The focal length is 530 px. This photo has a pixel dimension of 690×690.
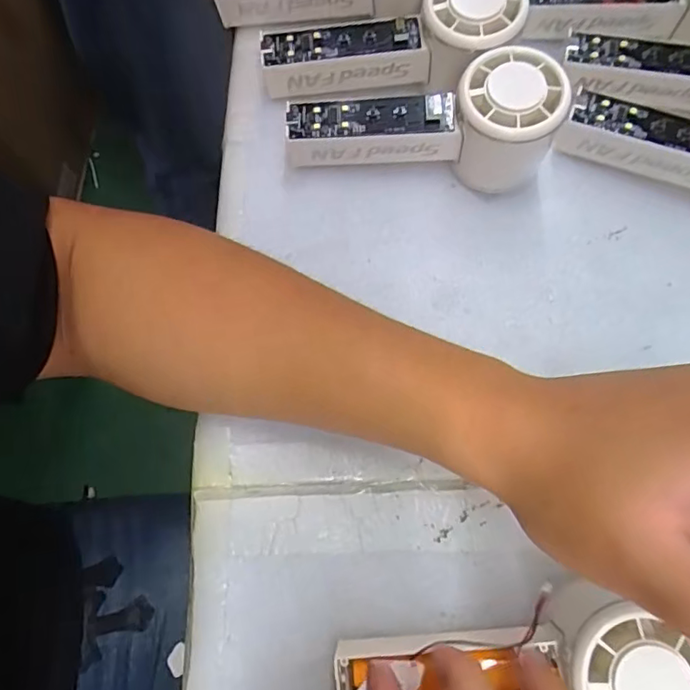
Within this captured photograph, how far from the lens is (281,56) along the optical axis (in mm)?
308

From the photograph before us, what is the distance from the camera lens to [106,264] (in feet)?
0.796

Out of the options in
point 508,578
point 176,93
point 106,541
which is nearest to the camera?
point 508,578

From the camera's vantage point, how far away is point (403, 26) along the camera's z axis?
30.6cm

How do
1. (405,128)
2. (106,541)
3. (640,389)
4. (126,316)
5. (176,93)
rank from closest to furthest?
(640,389) < (126,316) < (405,128) < (106,541) < (176,93)

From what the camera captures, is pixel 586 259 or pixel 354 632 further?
pixel 586 259

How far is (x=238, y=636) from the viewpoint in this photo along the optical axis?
252mm

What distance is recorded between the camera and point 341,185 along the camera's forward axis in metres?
0.318

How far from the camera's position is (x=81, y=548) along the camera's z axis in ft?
1.414

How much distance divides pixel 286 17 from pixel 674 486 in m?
0.346

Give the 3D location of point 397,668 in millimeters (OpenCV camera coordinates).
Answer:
(22, 138, 224)

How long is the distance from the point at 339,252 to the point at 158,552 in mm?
297

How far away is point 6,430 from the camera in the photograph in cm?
98.5

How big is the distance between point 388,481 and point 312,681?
0.325 feet

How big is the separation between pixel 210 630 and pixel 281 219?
22.5cm

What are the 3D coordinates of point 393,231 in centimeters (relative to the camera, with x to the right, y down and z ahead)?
(2.9, -6.7, 31.3)

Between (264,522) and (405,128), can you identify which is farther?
(405,128)

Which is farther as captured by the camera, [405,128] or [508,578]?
[405,128]

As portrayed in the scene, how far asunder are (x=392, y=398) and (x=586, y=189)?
220mm

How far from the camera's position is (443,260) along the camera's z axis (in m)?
0.310

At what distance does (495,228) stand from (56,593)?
40.3 cm

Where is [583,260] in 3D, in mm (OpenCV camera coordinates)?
(144, -51, 318)

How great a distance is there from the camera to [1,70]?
722mm
